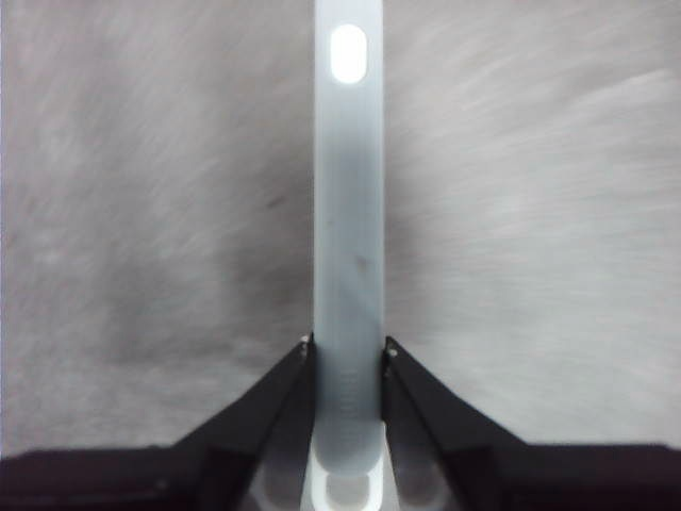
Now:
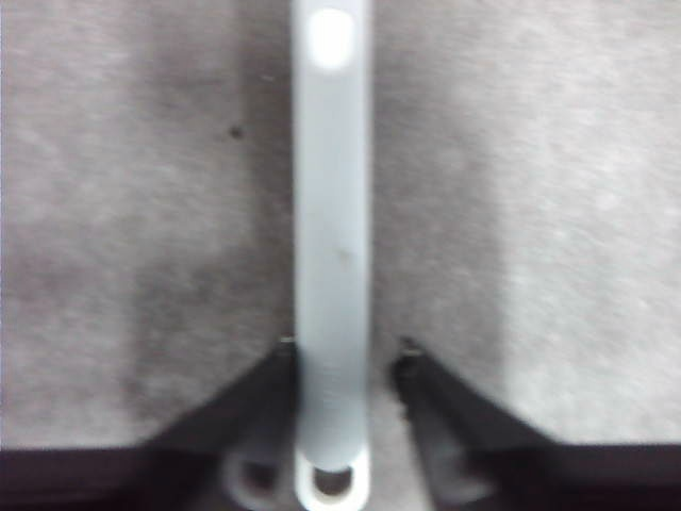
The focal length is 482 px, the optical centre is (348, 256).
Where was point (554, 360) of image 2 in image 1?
[483, 331]
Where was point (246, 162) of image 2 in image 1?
[288, 219]
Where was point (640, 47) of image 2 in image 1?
[525, 139]
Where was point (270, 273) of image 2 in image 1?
[305, 282]
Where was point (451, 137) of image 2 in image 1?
[410, 199]
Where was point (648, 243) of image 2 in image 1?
[539, 257]
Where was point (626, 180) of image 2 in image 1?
[521, 219]
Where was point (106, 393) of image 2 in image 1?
[213, 355]
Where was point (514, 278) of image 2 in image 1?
[454, 281]
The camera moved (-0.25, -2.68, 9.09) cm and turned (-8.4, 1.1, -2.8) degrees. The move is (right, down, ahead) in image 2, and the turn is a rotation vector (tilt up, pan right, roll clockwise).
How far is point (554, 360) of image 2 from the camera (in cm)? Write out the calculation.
In image 1: (483, 331)
Lens distortion: small
With the camera's turn undone = (483, 331) rotated by (8.4, -1.1, 2.8) degrees = (469, 266)
Shift in y = 266 - 360 = -94 px
Pixels from centre = 266 - 256 = 10 px
Depth = (focal length · move down - pixels from centre · move ahead) / shift = (482 · (-2.68) - 10 · 9.09) / (-94) = (-1291.76 - 90.9) / (-94) = -1382.66 / (-94) = 14.7 cm
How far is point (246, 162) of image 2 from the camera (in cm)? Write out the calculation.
In image 1: (288, 219)
Lens distortion: small
With the camera's turn undone = (288, 219) rotated by (8.4, -1.1, 2.8) degrees = (281, 143)
Shift in x = 281 - 246 = 35 px
Pixels from centre = 281 - 348 = -67 px
Depth = (focal length · move right - pixels from centre · move ahead) / shift = (482 · (-0.25) - (-67) · 9.09) / 35 = (-120.5 - (-609.03)) / 35 = 488.53 / 35 = 14.0 cm
